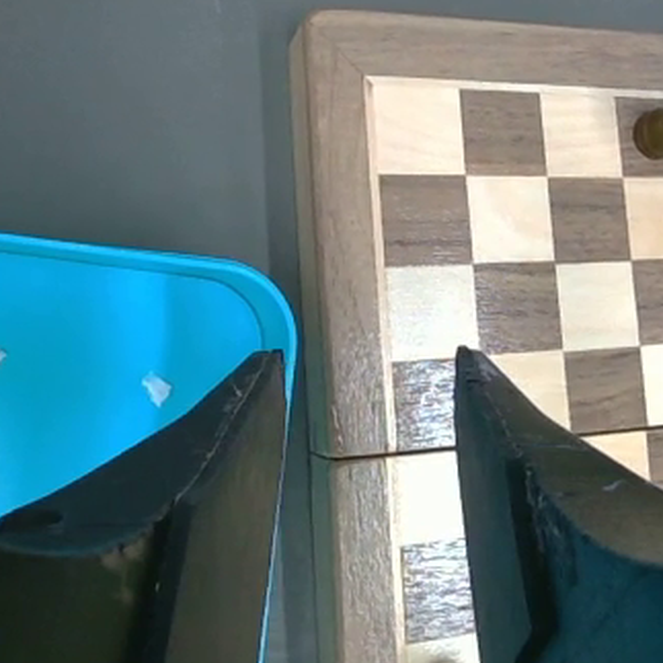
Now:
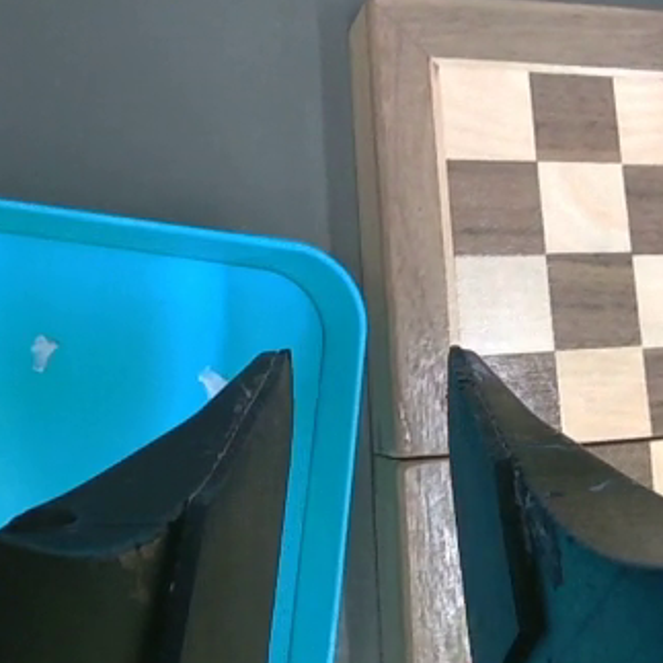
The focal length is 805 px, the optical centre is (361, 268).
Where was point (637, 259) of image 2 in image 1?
[560, 268]
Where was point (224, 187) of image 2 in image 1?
[167, 199]
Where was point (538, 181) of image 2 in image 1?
[467, 194]
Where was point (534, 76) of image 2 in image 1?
[464, 93]
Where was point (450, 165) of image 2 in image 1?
[382, 179]
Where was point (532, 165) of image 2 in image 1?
[461, 179]
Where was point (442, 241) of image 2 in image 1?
[374, 253]
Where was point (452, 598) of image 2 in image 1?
[382, 588]
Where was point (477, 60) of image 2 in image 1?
[410, 78]
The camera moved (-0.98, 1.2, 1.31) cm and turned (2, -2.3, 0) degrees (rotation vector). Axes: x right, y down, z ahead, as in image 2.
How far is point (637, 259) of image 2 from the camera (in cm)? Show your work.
Match in image 1: (560, 268)
Lens distortion: small
Corrected for the turn = (560, 268) rotated by (-2, 2.3, 0) degrees = (595, 296)
Disparity in x = 595 - 637 = -42 px
Pixels from centre = 595 - 361 = 234 px
Depth = (focal length * move right - pixels from centre * move ahead) / disparity = (805 * (-0.98) - 234 * 1.31) / (-42) = (-788.9 - 306.54) / (-42) = -1095.44 / (-42) = 26.1 cm
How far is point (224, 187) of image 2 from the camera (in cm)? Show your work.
Match in image 1: (167, 199)
Lens distortion: small
Corrected for the turn = (167, 199) rotated by (-2, 2.3, 0) degrees = (201, 228)
Disparity in y = 228 - 187 = 41 px
Pixels from centre = 228 - 268 = -40 px
Depth = (focal length * move down - pixels from centre * move ahead) / disparity = (805 * 1.2 - (-40) * 1.31) / 41 = (966 - (-52.4)) / 41 = 1018.4 / 41 = 24.8 cm
